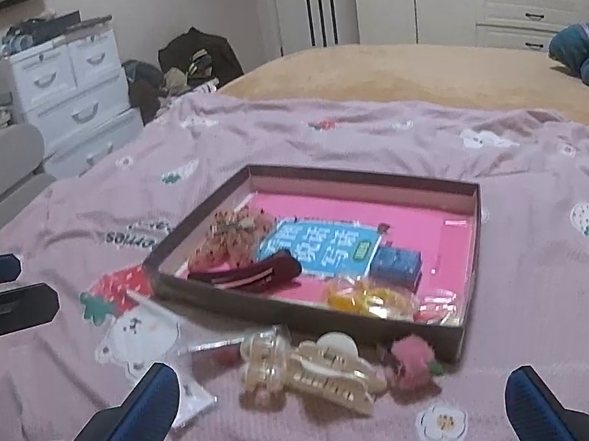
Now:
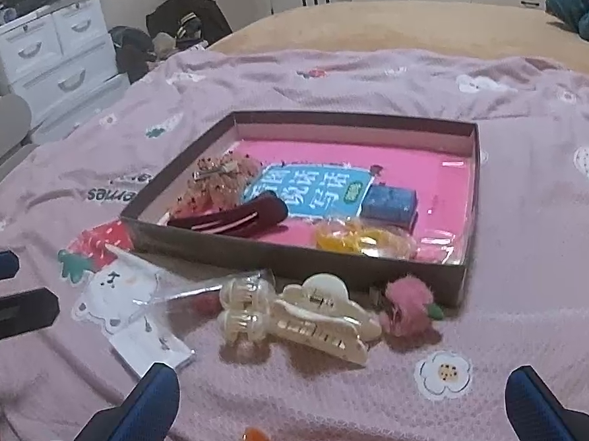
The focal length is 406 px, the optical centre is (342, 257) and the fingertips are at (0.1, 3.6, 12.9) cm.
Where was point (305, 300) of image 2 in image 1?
[319, 356]
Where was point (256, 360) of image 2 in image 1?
[273, 408]
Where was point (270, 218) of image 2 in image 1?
[284, 275]
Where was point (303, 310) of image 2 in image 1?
[317, 365]
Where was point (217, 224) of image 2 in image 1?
[234, 278]
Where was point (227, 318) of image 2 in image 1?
[247, 371]
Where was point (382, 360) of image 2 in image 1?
[387, 410]
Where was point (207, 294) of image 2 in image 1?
[228, 347]
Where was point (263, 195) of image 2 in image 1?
[278, 253]
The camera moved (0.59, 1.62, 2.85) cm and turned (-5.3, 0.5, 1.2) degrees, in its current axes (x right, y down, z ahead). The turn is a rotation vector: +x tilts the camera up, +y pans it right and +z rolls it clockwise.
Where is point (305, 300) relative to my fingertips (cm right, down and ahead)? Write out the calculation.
In image 1: (319, 356)
Lens distortion: too large to triangulate
Depth by eye ≈ 24.6 cm
Right of the camera = (x − centre x) × depth / focal length = (305 − 342) × 24.6 / 406 = -2.2 cm
Down from the camera = (y − centre y) × depth / focal length = (300 − 257) × 24.6 / 406 = 2.6 cm
From the fingertips = (right, down, depth) − fingertips = (-2.2, 2.6, 24.6) − (0.1, 3.6, 12.9) = (-2.3, -1.0, 11.7) cm
Between the fingers? no
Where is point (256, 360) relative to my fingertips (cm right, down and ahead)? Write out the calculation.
In image 1: (273, 408)
Lens distortion: small
Corrected for the turn = (273, 408) rotated by (5.3, -0.5, -1.2) degrees = (274, 368)
Disparity in x = 274 − 256 = 18 px
Pixels from centre = 274 − 342 = -68 px
Depth = (focal length × move right − pixels from centre × move ahead) / disparity = (406 × 0.59 − (-68) × 2.85) / 18 = (239.54 − (-193.8)) / 18 = 433.34 / 18 = 24.1 cm
Right of the camera ≈ -5.3 cm
Down from the camera ≈ 6.4 cm
From the fingertips = (right, down, depth) − fingertips = (-5.3, 6.4, 24.1) − (0.1, 3.6, 12.9) = (-5.4, 2.8, 11.2) cm
Between the fingers? no
